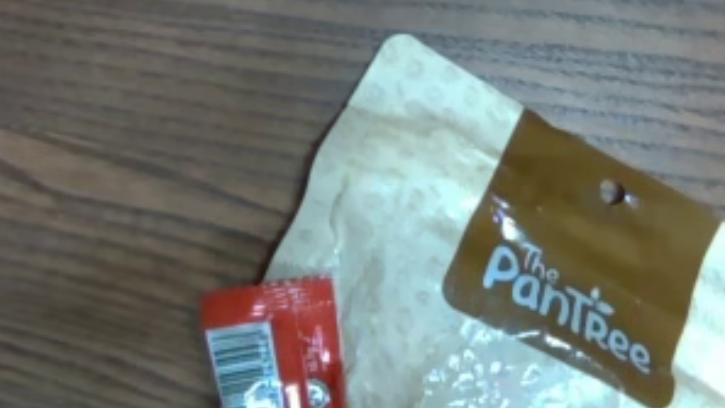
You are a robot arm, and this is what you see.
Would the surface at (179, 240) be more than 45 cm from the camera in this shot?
no
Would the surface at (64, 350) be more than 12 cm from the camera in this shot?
yes
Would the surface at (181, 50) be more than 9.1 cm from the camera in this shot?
yes
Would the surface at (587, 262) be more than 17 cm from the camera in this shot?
yes
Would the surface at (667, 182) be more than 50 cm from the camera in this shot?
no
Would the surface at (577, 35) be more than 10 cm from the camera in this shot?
yes
